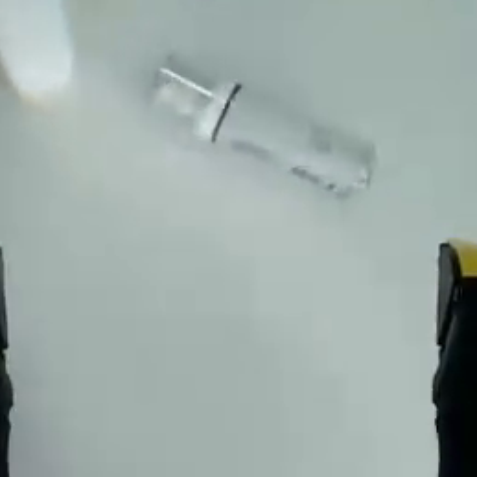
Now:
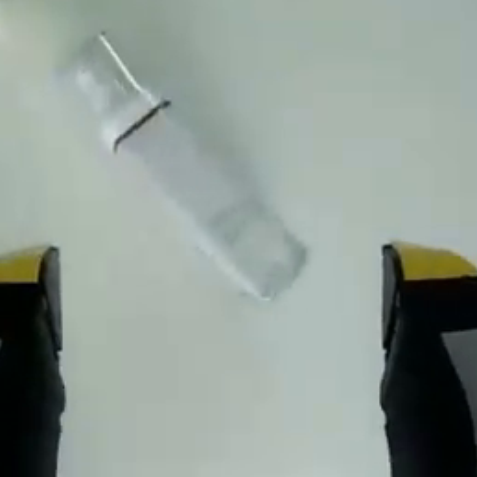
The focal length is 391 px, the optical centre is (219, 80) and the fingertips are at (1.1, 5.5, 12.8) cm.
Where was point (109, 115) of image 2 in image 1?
[200, 112]
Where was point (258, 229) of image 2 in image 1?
[340, 135]
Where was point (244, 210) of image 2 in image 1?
[324, 130]
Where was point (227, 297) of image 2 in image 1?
[333, 211]
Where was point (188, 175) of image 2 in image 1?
[277, 125]
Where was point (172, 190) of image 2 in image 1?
[271, 139]
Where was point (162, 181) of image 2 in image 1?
[261, 136]
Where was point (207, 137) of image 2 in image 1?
[272, 101]
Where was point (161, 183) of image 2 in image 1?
[260, 139]
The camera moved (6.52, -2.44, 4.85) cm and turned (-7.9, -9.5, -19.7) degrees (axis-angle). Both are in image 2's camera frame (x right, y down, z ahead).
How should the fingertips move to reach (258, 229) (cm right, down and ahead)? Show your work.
In image 1: (340, 135)
Lens distortion: small
With the camera's turn undone = (340, 135) rotated by (7.9, 9.5, 19.7) degrees = (393, 134)
Parallax in x = 393 - 258 = 135 px
Pixels from centre = 393 - 219 = 174 px
Depth = (focal length * move right - pixels from centre * move ahead) / parallax = (391 * 6.52 - 174 * 4.85) / 135 = (2549.32 - 843.9) / 135 = 1705.42 / 135 = 12.6 cm
Right of the camera: about 1.4 cm
Down from the camera: about 5.1 cm
Offset = (right, down, depth) - fingertips = (1.4, 5.1, 12.6) - (1.1, 5.5, 12.8) = (0.3, -0.4, -0.2) cm
Between the fingers? yes
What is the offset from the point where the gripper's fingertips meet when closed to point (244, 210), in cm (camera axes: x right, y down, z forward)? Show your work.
In image 1: (324, 130)
Lens distortion: small
With the camera's turn undone = (324, 130) rotated by (7.9, 9.5, 19.7) degrees = (379, 123)
Parallax in x = 379 - 244 = 135 px
Pixels from centre = 379 - 219 = 160 px
Depth = (focal length * move right - pixels from centre * move ahead) / parallax = (391 * 6.52 - 160 * 4.85) / 135 = (2549.32 - 776) / 135 = 1773.32 / 135 = 13.1 cm
Right of the camera: about 0.9 cm
Down from the camera: about 4.6 cm
Offset = (right, down, depth) - fingertips = (0.9, 4.6, 13.1) - (1.1, 5.5, 12.8) = (-0.2, -0.9, 0.3) cm
Between the fingers? yes
